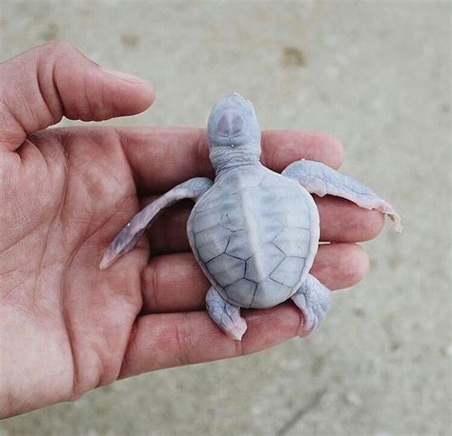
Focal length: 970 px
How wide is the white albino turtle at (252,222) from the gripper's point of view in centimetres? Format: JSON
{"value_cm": 8.8}
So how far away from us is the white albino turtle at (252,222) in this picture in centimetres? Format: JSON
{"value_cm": 31.3}
